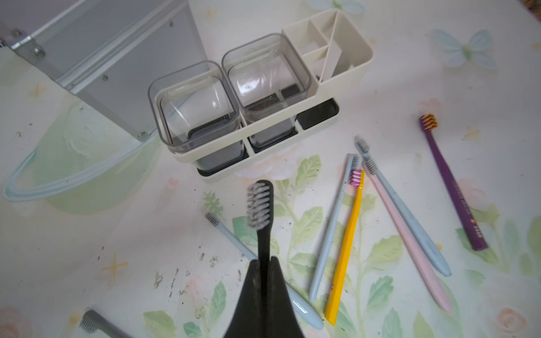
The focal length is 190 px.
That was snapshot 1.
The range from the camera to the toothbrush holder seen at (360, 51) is 0.20 metres.
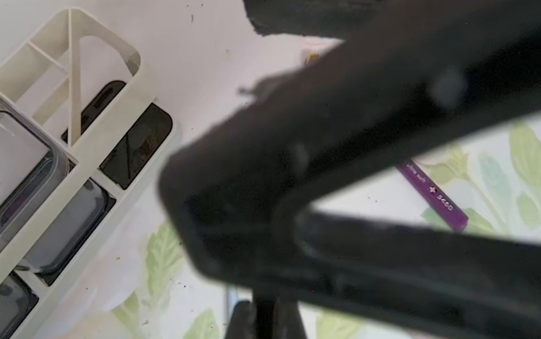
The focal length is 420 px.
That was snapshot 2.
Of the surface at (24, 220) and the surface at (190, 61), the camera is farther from the surface at (190, 61).
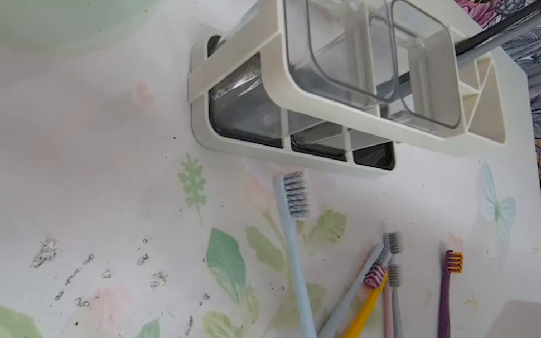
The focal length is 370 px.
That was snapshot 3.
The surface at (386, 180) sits 0.43 metres from the camera.
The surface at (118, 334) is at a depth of 0.21 metres.
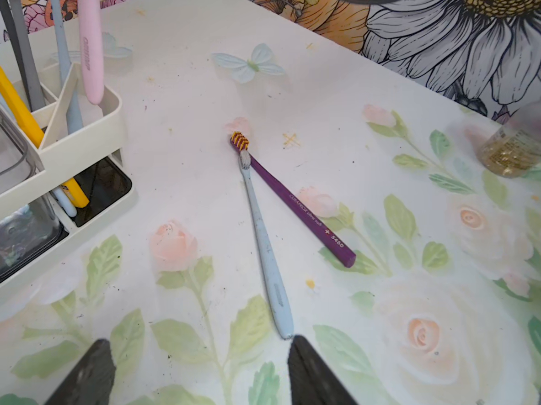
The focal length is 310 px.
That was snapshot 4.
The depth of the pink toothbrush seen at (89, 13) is 0.15 metres.
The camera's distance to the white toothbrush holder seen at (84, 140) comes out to 0.19 metres.
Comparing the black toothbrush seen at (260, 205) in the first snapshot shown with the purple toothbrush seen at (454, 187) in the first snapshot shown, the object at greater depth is the purple toothbrush.
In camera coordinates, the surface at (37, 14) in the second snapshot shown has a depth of 0.41 metres.
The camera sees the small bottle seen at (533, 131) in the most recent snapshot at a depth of 0.40 metres.
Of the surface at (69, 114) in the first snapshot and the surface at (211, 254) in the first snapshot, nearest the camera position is the surface at (211, 254) in the first snapshot.
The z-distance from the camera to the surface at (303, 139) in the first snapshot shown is 0.29 metres.
